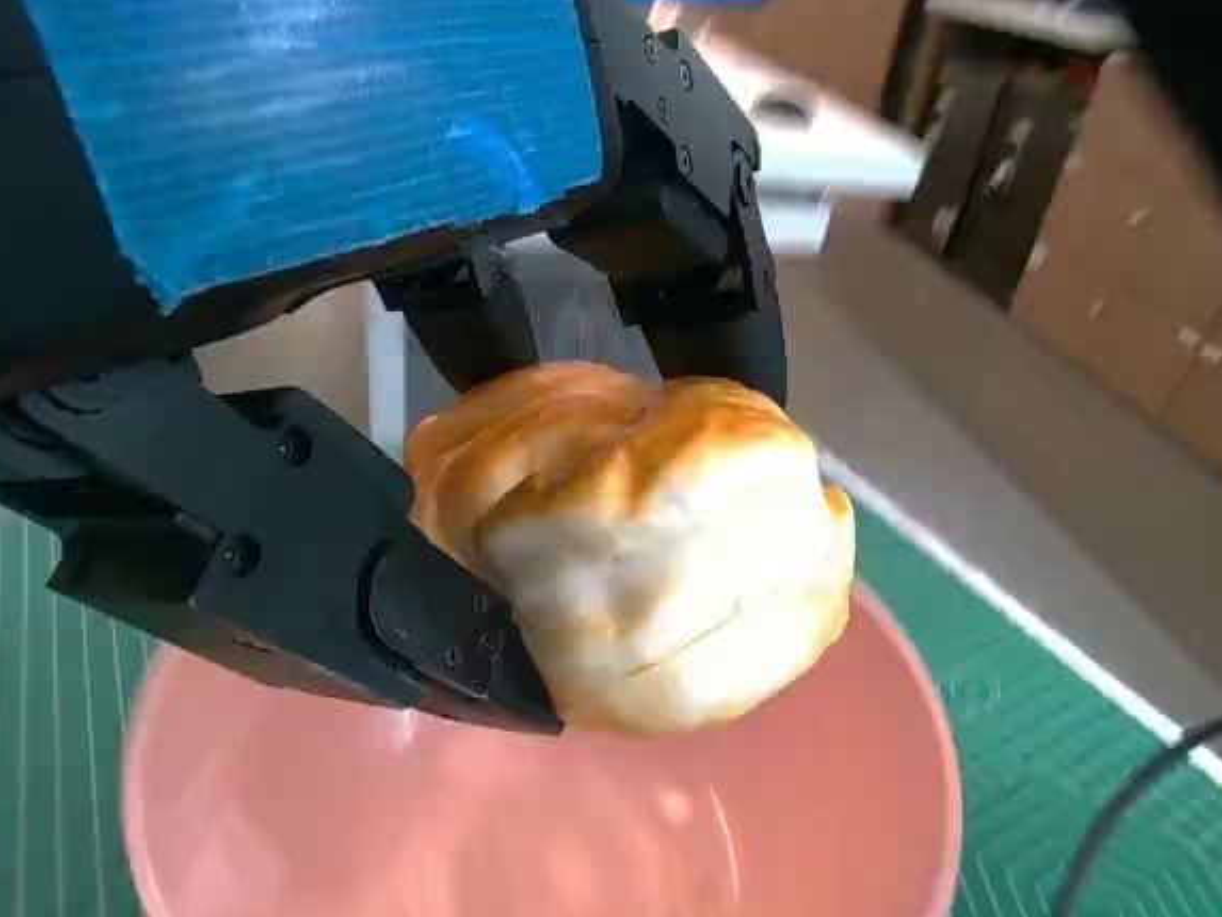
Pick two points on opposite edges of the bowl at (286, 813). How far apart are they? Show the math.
Real span ≈ 18.4 cm
Opposite edges: (124, 762), (954, 762)
Span in the image = 954 − 124 = 830 px
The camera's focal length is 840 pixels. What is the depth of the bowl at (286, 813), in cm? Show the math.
Depth = focal length × real span / span in the image = 840 × 18.4 / 830 = 18.6 cm
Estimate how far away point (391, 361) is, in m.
1.062
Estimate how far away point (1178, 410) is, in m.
2.183
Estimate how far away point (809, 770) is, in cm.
23.8
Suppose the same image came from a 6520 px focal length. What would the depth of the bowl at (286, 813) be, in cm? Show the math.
Depth = focal length × real span / span in the image = 6520 × 18.4 / 830 = 144.5 cm
